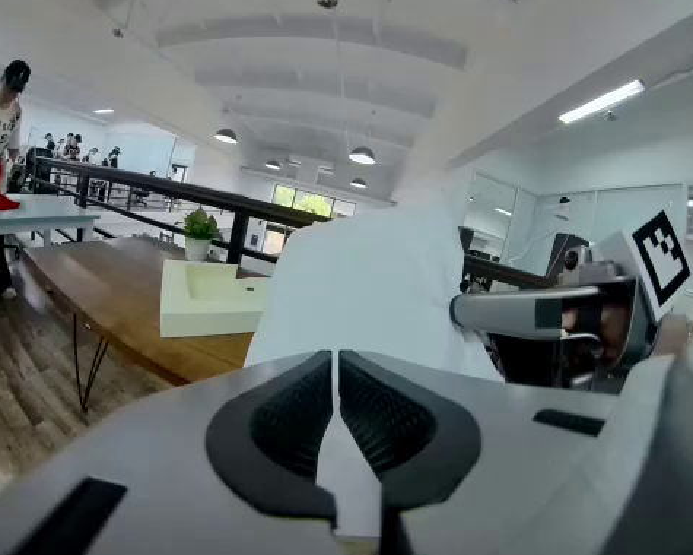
point 517,228 camera depth: 3.10 metres
point 517,228 / point 181,339 distance: 4.26 metres
point 321,104 to point 267,151 straight line: 2.64 metres
range point 524,136 to point 183,196: 2.63 metres
point 267,151 camera depth: 5.46 metres
camera-to-point 502,171 distance: 2.77 metres
